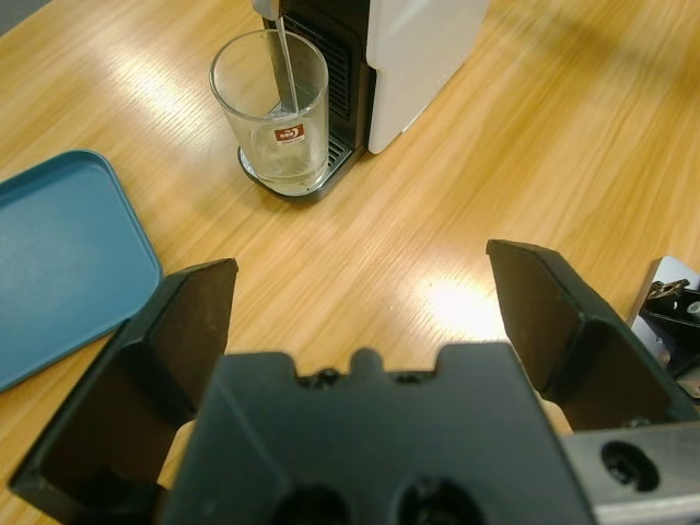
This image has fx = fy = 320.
Q1. If I'm looking through this camera, how far away is point (352,45) (cm)?
A1. 19.9

Q2. If I'm looking through this camera, how far away is point (8,187) (cm)?
A2. 27.3

Q3. If I'm looking through this camera, how far away is point (549,50) (cm)?
A3. 37.0

Q4. If I'm looking through this camera, how far away is point (522,20) (cm)?
A4. 38.2

Q5. If I'm looking through this camera, how far away is point (581,65) (cm)?
A5. 36.8

Q6. If I'm looking through this camera, how far away is point (127,31) (cm)?
A6. 34.0

Q7. Compute the norm of the vector from point (8,187) to point (352,45). (in cm)
A7. 31.7

